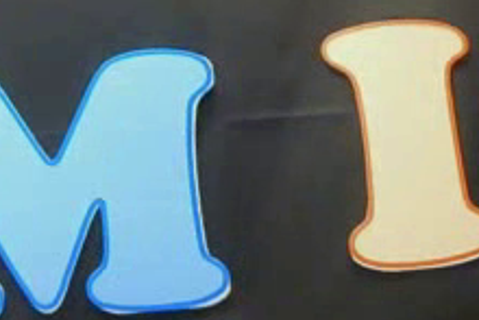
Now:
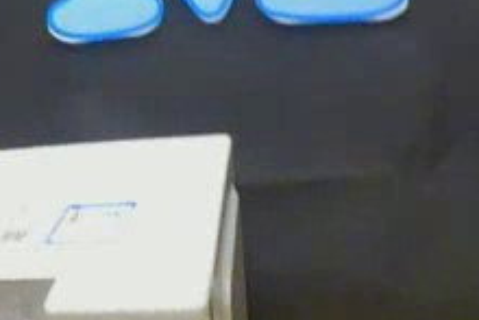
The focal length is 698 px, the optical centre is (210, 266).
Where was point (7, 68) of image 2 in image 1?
out of view
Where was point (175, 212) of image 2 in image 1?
out of view
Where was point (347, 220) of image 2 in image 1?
out of view
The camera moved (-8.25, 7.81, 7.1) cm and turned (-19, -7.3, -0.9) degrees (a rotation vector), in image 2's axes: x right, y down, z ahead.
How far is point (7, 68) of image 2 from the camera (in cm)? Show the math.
Match in image 1: out of view, so can't triangulate
Estimated depth ≈ 66.5 cm
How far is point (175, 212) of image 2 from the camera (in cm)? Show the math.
Match in image 1: out of view, so can't triangulate
Estimated depth ≈ 47.7 cm
